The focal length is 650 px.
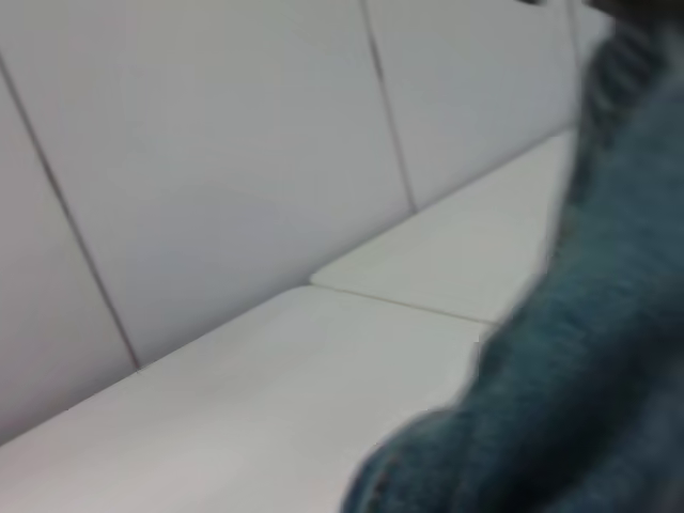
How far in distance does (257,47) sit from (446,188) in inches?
12.92

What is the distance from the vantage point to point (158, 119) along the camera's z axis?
2.140 ft

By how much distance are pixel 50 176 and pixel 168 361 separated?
210mm

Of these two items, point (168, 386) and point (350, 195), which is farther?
point (350, 195)

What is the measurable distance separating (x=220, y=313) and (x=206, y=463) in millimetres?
280

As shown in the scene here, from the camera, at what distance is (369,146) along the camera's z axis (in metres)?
0.804

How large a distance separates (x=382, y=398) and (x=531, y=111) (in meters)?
0.627

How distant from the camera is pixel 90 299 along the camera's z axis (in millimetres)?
648

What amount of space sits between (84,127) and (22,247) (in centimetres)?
12.5

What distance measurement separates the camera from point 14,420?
0.628 m

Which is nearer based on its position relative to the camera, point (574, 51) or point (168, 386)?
point (168, 386)

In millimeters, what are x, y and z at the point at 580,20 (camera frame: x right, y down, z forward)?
(345, -353, 971)

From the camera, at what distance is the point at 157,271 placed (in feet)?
2.233

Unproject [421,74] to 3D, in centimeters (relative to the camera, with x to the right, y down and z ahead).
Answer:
(9.3, -23.5, 82.9)

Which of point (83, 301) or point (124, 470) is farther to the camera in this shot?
point (83, 301)

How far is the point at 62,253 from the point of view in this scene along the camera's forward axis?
625mm

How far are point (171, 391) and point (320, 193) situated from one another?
0.978 feet

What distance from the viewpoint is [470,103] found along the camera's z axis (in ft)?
2.906

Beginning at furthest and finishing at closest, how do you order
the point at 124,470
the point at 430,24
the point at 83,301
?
the point at 430,24 → the point at 83,301 → the point at 124,470

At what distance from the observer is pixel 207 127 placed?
2.241 ft

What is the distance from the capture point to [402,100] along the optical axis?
82.0 centimetres

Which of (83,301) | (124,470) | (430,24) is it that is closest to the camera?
(124,470)

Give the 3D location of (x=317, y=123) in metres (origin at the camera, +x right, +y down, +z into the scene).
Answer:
(-0.036, -0.158, 0.757)
